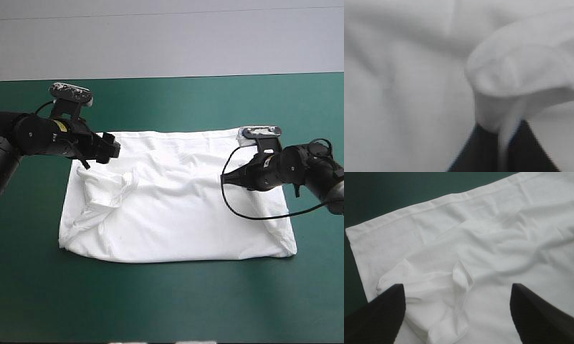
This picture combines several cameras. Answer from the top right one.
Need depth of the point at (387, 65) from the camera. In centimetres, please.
Relative to the camera, the point at (387, 65) sits at a depth of 23.2 centimetres.
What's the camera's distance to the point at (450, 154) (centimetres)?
The point at (450, 154) lies at roughly 22.1 centimetres from the camera.
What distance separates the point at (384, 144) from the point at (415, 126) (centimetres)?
The 3D distance between the point at (384, 144) and the point at (415, 126) comes to 2.2 centimetres.
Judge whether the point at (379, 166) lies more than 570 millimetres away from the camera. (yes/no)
no
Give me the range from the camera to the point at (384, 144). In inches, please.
The z-distance from the camera to the point at (384, 144) is 9.1 inches.
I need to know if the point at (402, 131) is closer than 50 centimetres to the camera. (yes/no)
yes
